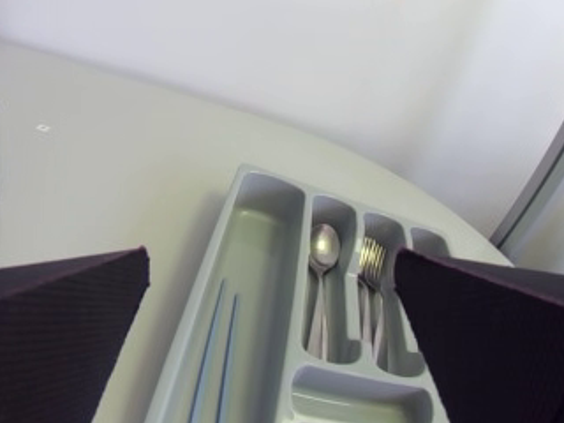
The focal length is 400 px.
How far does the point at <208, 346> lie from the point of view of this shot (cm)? 32.5
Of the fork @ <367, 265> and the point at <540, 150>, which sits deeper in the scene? point at <540, 150>
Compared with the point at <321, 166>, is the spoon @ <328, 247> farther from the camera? no
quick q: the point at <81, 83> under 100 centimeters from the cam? yes
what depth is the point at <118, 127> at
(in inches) 21.5
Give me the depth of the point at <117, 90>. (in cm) 63.2
